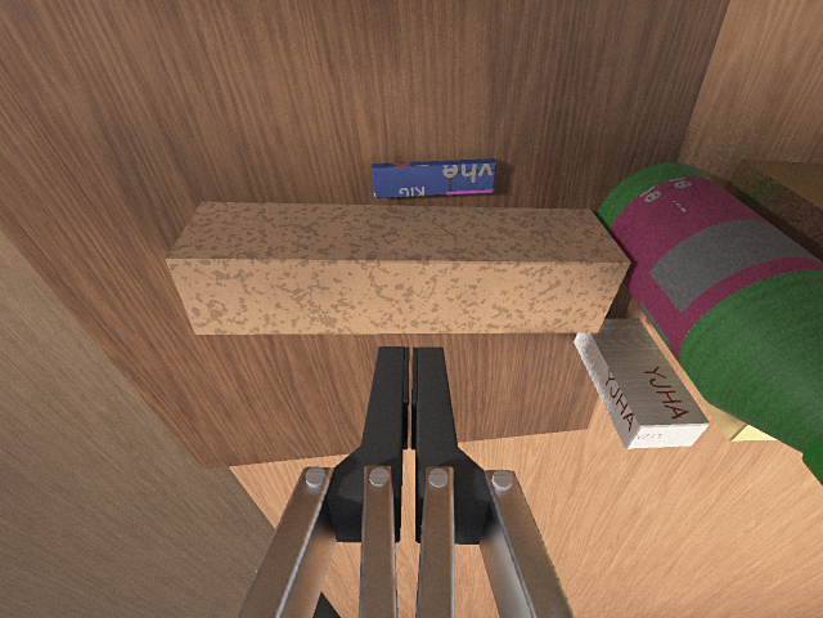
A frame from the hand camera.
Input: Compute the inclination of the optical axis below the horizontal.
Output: approx. 48°
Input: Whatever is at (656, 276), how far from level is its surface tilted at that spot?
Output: approx. 90°
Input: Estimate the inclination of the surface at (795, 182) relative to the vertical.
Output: approx. 0°
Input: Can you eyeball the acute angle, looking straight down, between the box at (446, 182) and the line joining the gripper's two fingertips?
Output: approx. 2°
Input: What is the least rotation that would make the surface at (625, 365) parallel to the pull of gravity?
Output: approx. 0°
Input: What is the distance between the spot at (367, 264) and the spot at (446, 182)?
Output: approx. 5 cm
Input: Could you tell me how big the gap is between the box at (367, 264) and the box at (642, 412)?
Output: approx. 4 cm
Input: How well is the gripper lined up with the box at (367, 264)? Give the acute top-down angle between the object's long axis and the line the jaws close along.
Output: approx. 2°
